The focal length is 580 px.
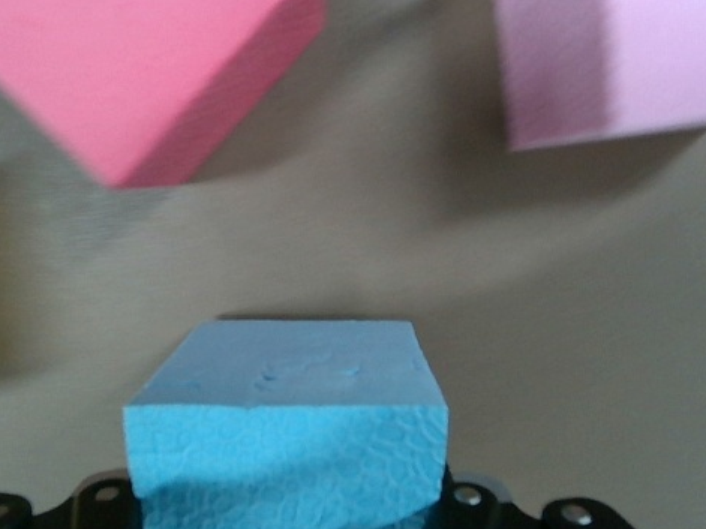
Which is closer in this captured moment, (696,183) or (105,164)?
(105,164)

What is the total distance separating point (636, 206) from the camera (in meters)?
0.176

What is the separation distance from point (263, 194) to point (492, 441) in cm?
10.4

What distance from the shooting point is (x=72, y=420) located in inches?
6.85

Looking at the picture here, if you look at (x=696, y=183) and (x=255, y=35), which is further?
(x=696, y=183)

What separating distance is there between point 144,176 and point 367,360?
0.209 ft

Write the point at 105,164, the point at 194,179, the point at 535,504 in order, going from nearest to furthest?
the point at 105,164 → the point at 194,179 → the point at 535,504

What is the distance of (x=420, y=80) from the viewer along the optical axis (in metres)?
0.167

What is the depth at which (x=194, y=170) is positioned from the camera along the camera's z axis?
0.529 ft

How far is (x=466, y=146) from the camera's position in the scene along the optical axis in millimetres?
170

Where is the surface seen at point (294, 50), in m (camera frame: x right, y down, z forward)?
(-0.016, -0.057, 0.152)

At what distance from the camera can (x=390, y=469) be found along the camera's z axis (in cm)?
10.9

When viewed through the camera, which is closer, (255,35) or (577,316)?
(255,35)

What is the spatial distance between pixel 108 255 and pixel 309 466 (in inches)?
3.79

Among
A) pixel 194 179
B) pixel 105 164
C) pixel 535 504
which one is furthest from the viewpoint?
pixel 535 504

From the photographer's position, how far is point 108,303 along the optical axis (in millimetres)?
170

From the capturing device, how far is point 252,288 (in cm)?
17.2

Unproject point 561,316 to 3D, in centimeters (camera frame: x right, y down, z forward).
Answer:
(6.3, 1.6, 17.9)

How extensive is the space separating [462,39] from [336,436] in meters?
0.118

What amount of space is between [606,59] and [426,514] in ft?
0.307

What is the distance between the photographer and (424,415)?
0.107m

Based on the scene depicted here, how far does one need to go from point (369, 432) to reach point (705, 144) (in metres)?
0.140

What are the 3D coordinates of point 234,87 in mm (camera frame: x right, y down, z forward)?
(-27, -40, 128)
